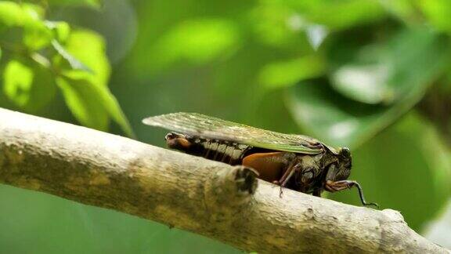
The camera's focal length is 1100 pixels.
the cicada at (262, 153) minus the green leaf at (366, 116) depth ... -8.0 centimeters
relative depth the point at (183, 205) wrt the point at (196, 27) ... -16.6 centimeters
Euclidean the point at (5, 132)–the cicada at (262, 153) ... 5.8 centimeters
